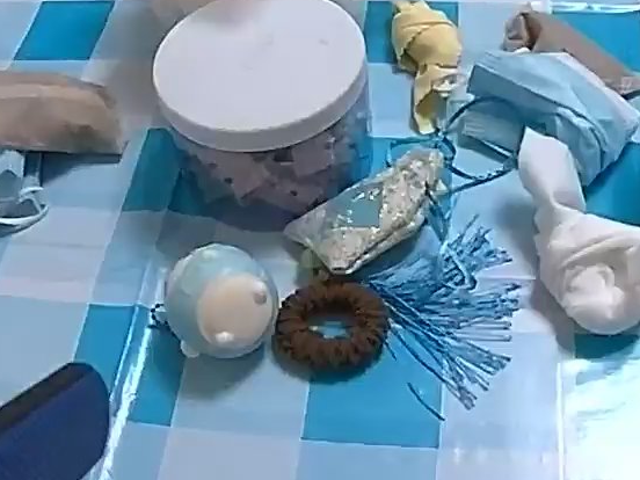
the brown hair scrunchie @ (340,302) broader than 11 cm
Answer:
No
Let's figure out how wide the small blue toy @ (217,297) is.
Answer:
Probably around 4.5 cm.
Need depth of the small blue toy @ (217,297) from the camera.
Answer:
Roughly 33.0 cm.
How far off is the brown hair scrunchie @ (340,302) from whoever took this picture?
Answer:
About 36.3 cm.
